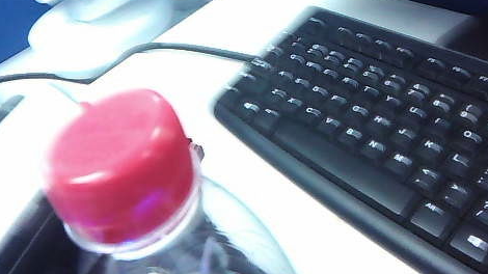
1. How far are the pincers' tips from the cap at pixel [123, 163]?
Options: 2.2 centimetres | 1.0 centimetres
2.2 centimetres
